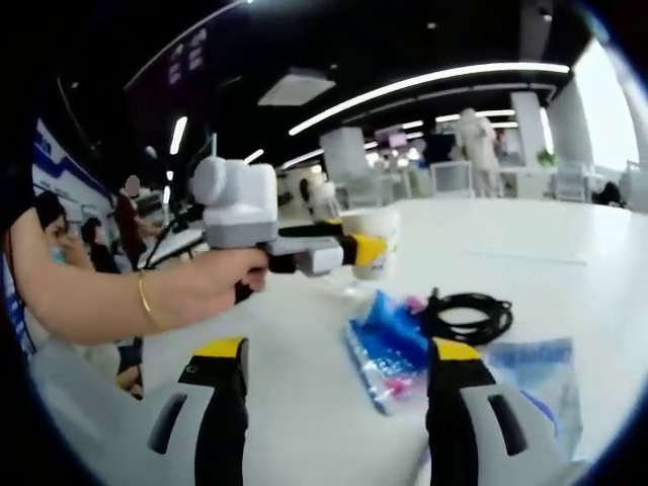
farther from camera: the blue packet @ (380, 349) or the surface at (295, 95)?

The surface at (295, 95)

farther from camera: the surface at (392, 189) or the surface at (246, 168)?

The surface at (392, 189)

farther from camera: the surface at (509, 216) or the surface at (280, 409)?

The surface at (509, 216)

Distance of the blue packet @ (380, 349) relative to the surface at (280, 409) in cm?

About 12.0 cm

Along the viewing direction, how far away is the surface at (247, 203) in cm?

About 15.8 cm

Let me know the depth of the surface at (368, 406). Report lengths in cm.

About 14.9 cm

